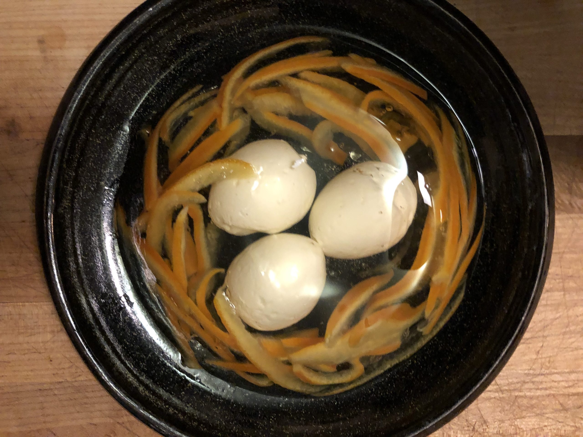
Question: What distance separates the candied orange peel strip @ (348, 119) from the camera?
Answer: 22.8 cm

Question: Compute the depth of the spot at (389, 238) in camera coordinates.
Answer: 22.2 cm

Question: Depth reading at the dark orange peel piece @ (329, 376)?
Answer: 23.1 cm

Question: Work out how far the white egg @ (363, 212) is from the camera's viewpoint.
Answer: 21.7 cm

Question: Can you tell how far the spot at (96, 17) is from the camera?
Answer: 22.6 cm

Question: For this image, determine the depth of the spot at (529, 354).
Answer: 22.8 cm

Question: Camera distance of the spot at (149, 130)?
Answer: 23.6 cm

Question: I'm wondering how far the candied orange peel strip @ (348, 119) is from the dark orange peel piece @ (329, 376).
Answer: 13.0 cm

